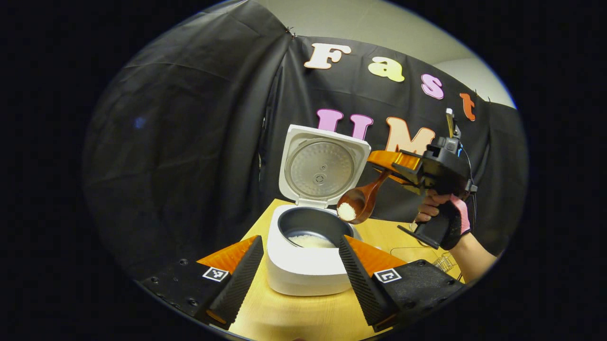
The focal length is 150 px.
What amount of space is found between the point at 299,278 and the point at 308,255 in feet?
0.147

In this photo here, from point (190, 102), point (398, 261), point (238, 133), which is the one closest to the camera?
point (398, 261)

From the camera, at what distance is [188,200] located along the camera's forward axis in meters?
0.444

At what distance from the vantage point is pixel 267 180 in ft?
2.657

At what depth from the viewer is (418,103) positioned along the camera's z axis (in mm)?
575

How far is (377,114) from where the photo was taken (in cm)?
66.5

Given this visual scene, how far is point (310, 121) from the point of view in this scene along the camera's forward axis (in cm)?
77.8

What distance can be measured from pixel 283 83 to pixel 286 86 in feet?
0.096

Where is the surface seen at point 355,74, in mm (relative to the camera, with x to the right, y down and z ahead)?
(296, -636, 647)

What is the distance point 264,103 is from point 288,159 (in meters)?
0.506

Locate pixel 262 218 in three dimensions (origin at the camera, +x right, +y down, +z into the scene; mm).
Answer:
(-158, 199, 543)

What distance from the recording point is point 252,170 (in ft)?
2.506

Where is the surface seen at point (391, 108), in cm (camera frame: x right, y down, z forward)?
(46.3, -38.5, 63.4)

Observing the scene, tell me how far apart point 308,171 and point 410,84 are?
85.2cm

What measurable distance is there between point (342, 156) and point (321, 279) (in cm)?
32.0

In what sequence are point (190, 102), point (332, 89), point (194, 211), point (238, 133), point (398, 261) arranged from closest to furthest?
point (398, 261)
point (190, 102)
point (194, 211)
point (238, 133)
point (332, 89)

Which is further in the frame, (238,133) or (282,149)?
(282,149)

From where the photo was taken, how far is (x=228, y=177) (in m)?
0.654

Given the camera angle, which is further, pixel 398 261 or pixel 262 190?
pixel 262 190

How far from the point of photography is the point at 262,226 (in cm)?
49.6

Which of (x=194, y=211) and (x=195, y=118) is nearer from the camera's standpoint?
(x=195, y=118)

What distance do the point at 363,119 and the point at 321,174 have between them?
502mm

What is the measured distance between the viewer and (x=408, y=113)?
0.611m
